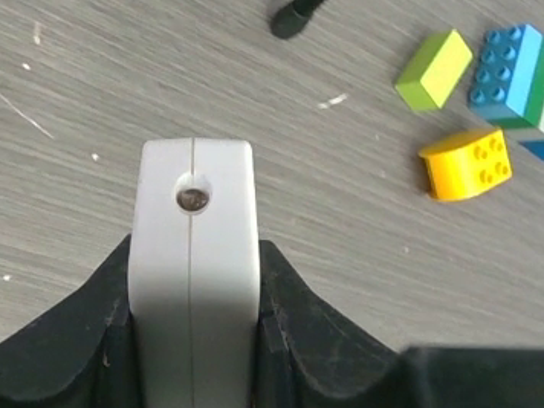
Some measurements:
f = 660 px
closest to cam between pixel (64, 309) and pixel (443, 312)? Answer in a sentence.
Of pixel (64, 309) and pixel (443, 312), the lower depth value goes to pixel (64, 309).
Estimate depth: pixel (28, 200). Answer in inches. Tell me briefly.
Along the camera's viewing axis, pixel (28, 200) is 12.3 inches out.
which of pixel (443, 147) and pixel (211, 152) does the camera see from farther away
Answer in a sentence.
As for pixel (443, 147) and pixel (211, 152), the farther away is pixel (443, 147).
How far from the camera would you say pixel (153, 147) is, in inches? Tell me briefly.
The camera's distance to pixel (153, 147) comes out to 4.6 inches.
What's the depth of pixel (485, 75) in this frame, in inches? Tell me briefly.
The depth at pixel (485, 75) is 18.9 inches.
